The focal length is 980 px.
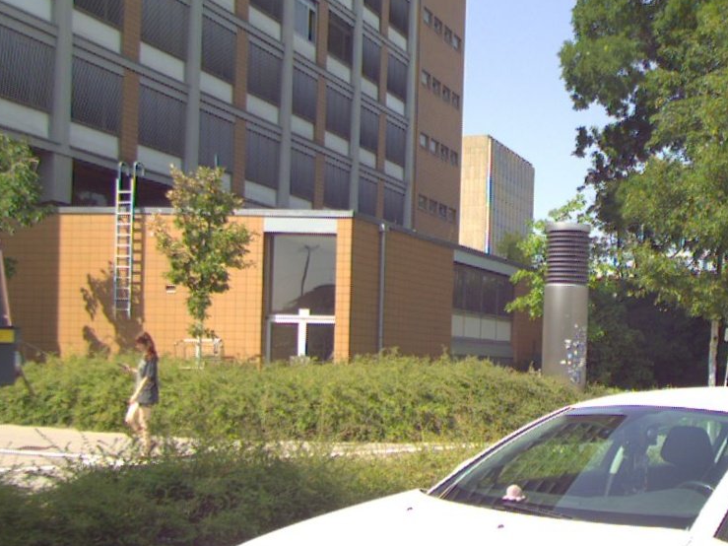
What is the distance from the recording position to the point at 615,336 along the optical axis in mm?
39166

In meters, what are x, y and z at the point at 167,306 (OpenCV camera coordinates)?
(-5.24, 0.90, 27.29)

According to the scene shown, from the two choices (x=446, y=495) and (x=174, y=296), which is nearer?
(x=446, y=495)

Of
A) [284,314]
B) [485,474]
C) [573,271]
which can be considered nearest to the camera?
[485,474]

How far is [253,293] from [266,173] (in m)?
18.7

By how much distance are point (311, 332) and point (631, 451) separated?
24297 mm

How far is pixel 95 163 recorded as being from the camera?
1375 inches

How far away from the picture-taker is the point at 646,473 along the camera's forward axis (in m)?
4.14

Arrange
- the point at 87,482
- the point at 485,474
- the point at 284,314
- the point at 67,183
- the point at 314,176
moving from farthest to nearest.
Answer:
1. the point at 314,176
2. the point at 67,183
3. the point at 284,314
4. the point at 87,482
5. the point at 485,474

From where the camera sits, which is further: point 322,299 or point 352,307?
point 322,299

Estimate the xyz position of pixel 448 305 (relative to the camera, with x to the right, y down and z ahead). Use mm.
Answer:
(2670, 961, 30606)

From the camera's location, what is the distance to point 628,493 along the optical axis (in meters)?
5.00

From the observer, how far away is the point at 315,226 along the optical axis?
25984mm

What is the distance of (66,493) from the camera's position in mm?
7722

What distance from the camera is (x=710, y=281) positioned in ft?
41.8

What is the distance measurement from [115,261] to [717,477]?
25587 mm

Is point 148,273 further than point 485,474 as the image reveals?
Yes

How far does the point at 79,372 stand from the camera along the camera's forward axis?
762 inches

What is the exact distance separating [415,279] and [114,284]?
828 cm

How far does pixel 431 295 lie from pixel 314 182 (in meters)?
19.8

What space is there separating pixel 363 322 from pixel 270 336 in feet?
8.43

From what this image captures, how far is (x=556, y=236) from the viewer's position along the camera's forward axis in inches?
802

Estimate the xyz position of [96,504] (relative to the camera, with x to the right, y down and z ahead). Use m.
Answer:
(-2.04, 1.71, 7.63)
